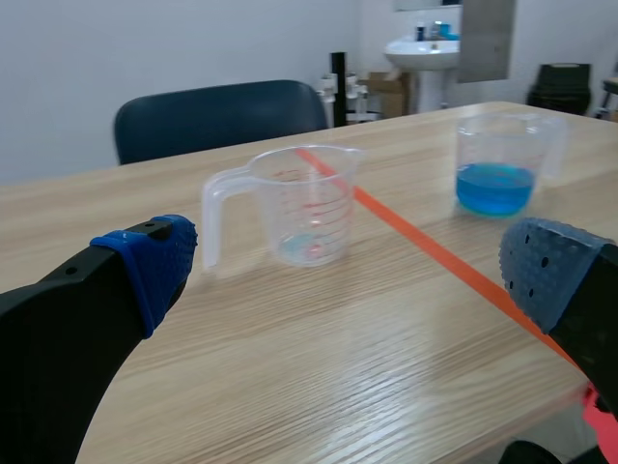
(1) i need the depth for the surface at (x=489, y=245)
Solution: 35.3 cm.
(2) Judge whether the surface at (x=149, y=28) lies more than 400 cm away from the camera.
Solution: No.
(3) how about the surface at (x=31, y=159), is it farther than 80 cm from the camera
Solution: Yes.
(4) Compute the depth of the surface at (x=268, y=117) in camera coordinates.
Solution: 81.9 cm.
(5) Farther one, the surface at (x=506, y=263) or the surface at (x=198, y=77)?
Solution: The surface at (x=198, y=77).
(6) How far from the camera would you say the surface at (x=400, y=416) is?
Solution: 20.8 cm.
